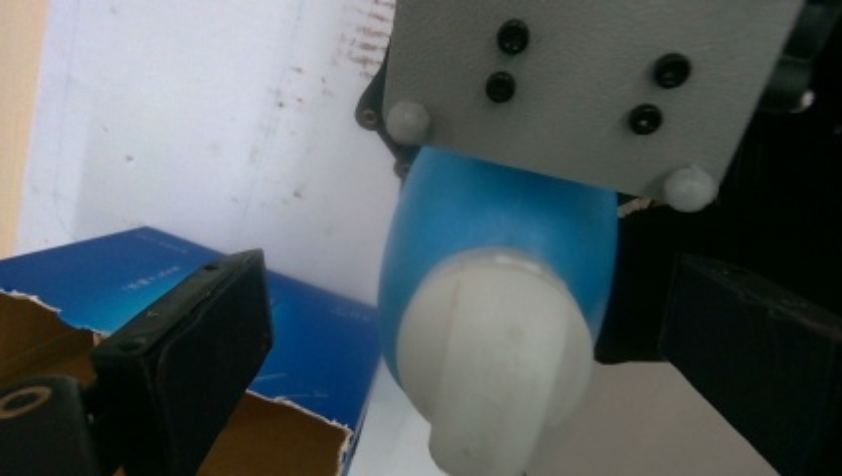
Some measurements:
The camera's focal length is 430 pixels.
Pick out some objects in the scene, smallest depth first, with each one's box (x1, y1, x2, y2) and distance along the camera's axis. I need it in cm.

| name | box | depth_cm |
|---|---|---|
| black object | [653, 54, 691, 89] | 6.2 |
| black object | [496, 20, 530, 56] | 6.3 |
| black object | [628, 103, 663, 135] | 6.7 |
| black object | [487, 71, 516, 103] | 6.7 |
| black object | [0, 252, 272, 476] | 7.4 |
| black object | [661, 256, 842, 476] | 8.0 |
| blue cardboard box | [0, 228, 379, 476] | 36.4 |

